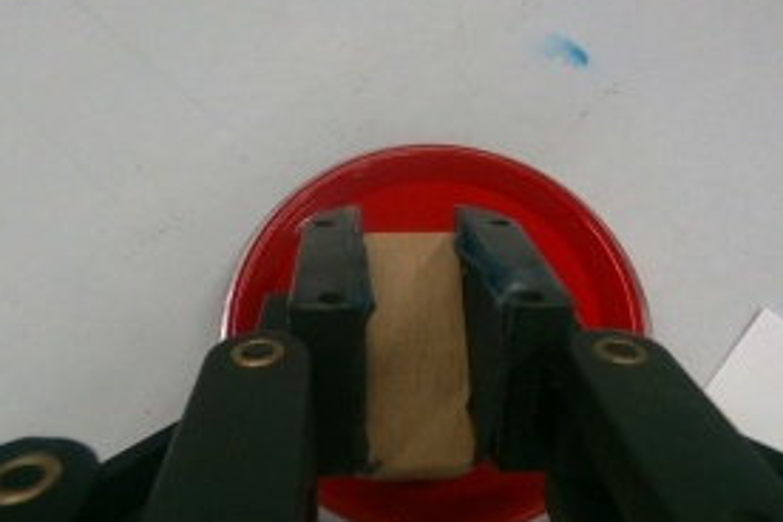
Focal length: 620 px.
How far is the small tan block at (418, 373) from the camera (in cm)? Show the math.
Physical size ≈ 3.8 cm
Edges: (416, 233), (420, 477)
Size in the image = √((420 − 416)² + (477 − 233)²) = 244 px
Depth = focal length × physical size ÷ size in the image = 620 × 3.8 ÷ 244 = 9.7 cm
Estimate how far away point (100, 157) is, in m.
0.146
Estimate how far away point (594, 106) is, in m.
0.146
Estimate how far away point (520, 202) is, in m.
0.123
